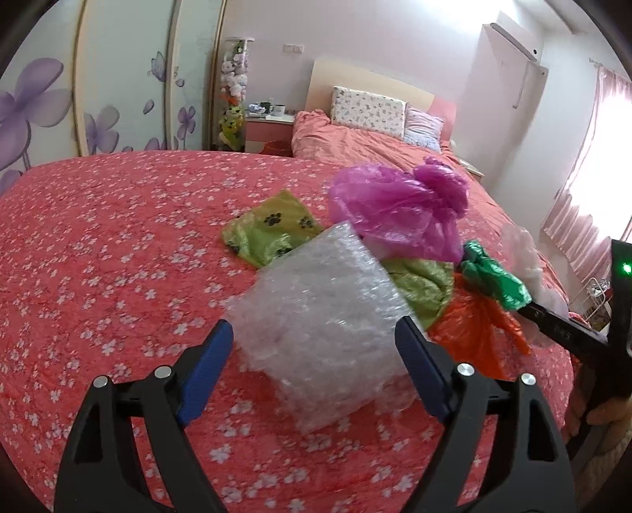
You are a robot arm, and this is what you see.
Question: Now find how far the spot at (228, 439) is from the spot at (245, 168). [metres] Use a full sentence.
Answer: Going straight from the spot at (245, 168) to the spot at (228, 439) covers 0.340m.

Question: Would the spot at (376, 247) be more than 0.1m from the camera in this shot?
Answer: Yes

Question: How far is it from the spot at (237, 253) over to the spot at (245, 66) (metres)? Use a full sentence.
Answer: The straight-line distance between the spot at (237, 253) and the spot at (245, 66) is 2.133m.

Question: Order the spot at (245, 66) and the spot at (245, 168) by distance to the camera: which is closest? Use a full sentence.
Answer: Between the spot at (245, 66) and the spot at (245, 168), the one more in the foreground is the spot at (245, 168).

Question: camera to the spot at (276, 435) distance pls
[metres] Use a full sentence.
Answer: The spot at (276, 435) lies at roughly 0.111m from the camera.

